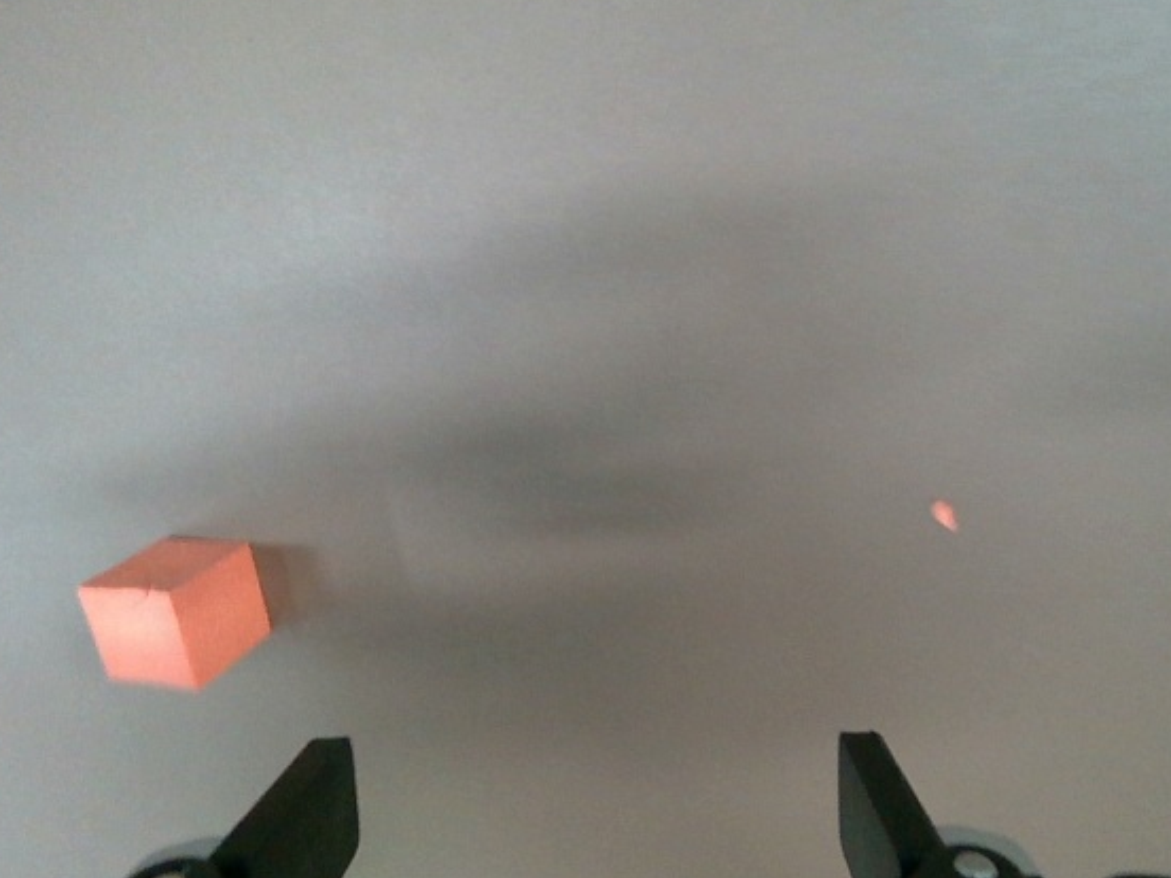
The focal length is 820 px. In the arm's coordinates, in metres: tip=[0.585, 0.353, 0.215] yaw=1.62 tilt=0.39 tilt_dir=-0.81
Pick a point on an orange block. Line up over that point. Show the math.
Orange block: pixel (177, 607)
Spot straight below the gripper: (769, 410)
Offset right in the picture ≈ -0.294 m
Offset up in the picture ≈ -0.113 m
Picture right, in the arm's axes = (cos(yaw), sin(yaw)) = (cos(1.62), sin(1.62)) = (-0.049, 0.999)
Picture up, in the arm's axes = (-sin(yaw), cos(yaw)) = (-0.999, -0.049)
Move = offset right × picture right + offset up × picture up = -0.294 × (-0.049, 0.999) + (-0.113) × (-0.999, -0.049) = (0.127, -0.288) m
New position = tip + move = (0.585, 0.353) + (0.127, -0.288) = (0.712, 0.065) m
Distance to move = √(0.127² + (-0.288)²) = 0.315 m
Lined up already (within 0.02 m)? 0.315 ≥ 0.02, so no
